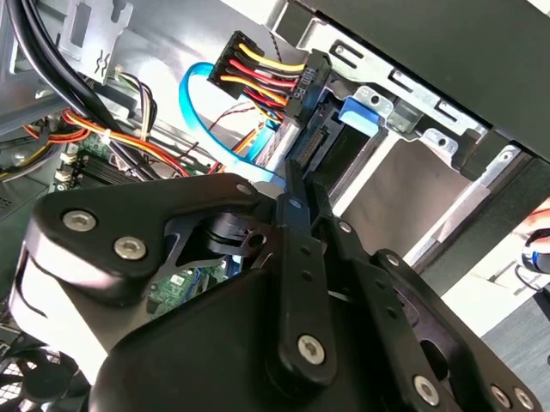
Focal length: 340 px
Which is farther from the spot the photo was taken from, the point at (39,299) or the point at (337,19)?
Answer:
point at (337,19)
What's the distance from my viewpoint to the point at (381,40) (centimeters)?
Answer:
11.5
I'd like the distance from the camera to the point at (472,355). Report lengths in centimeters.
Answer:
8.7
